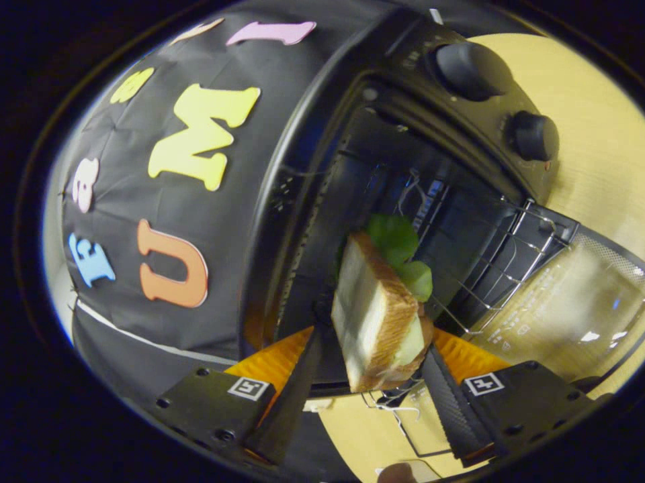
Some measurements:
<question>Along the viewing direction, how far away is the surface at (357,389)?
(A) 9.5 cm
(B) 20.2 cm
(C) 42.6 cm</question>
<answer>(A) 9.5 cm</answer>
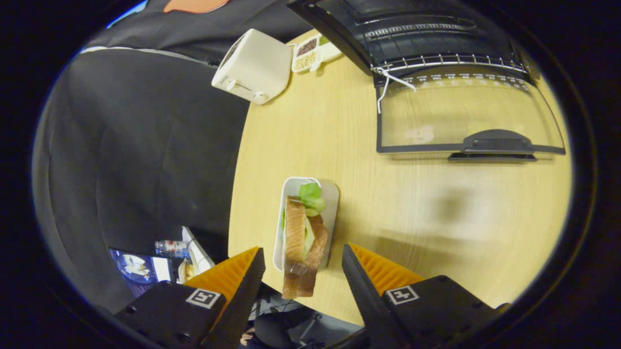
<question>Along the viewing direction, how far away is the narrow white tray at (332,198)?
(A) 157.4 cm
(B) 25.5 cm
(C) 85.8 cm
(D) 46.8 cm</question>
<answer>(B) 25.5 cm</answer>
